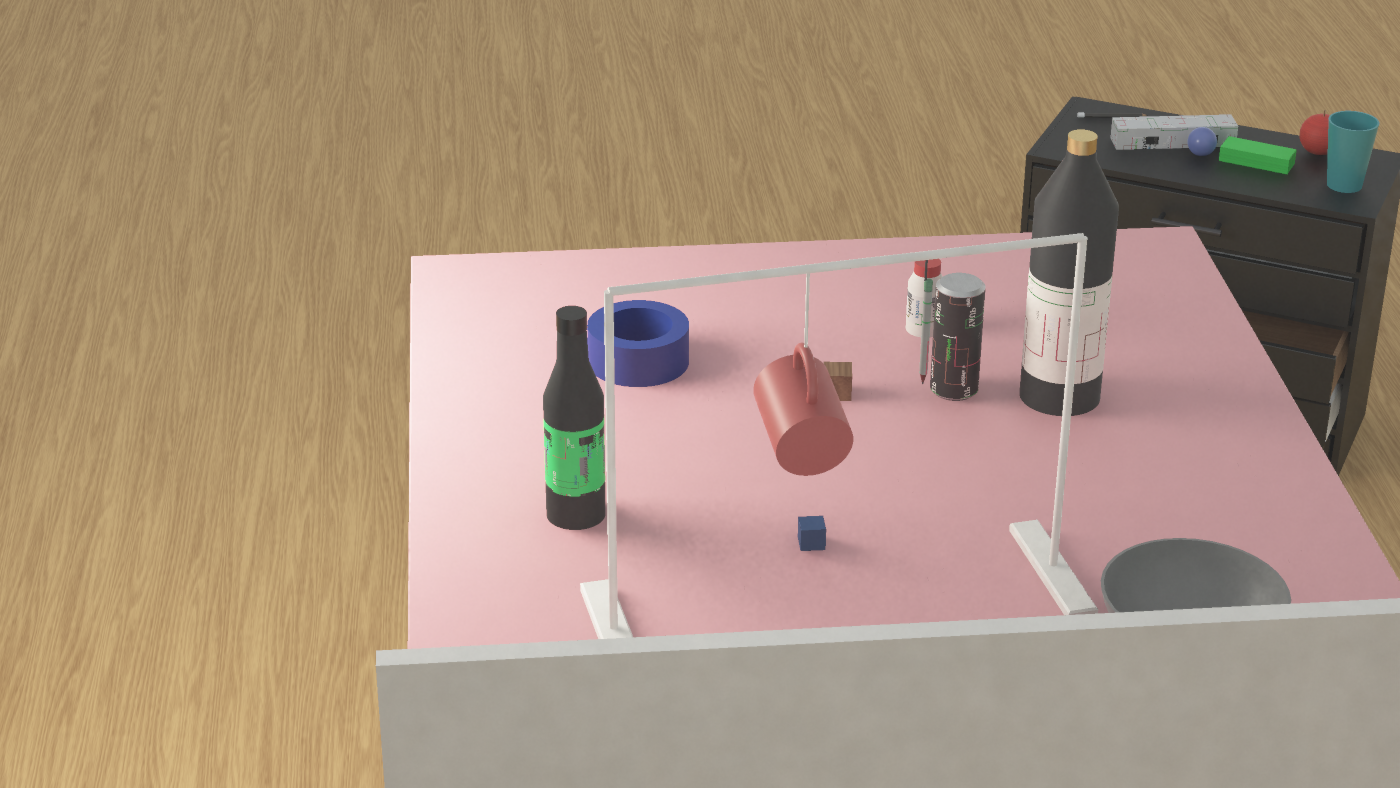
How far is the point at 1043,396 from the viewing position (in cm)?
273.1

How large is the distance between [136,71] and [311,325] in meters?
1.272

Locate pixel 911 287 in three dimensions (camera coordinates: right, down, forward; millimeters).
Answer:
(239, -120, 2864)

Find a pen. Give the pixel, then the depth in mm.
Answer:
(925, 328), 2292 mm

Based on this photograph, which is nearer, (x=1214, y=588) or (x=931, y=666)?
(x=931, y=666)

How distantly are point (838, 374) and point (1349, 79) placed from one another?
10.402 ft

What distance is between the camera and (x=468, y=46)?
5.708 meters

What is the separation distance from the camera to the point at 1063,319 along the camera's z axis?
2677 mm

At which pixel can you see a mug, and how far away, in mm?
(803, 414), 2262 mm

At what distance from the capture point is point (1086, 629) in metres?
1.991

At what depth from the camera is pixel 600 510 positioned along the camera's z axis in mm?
2544

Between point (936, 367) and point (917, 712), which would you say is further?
point (936, 367)

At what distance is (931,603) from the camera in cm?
243.2

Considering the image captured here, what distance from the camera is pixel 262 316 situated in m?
4.611

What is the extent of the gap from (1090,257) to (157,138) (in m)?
3.072

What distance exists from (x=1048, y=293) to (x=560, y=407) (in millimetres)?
554

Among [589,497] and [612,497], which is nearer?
[612,497]

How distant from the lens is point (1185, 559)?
242.1 centimetres

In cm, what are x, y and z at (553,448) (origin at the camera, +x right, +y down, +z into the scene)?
(-14.4, 5.4, 249.9)
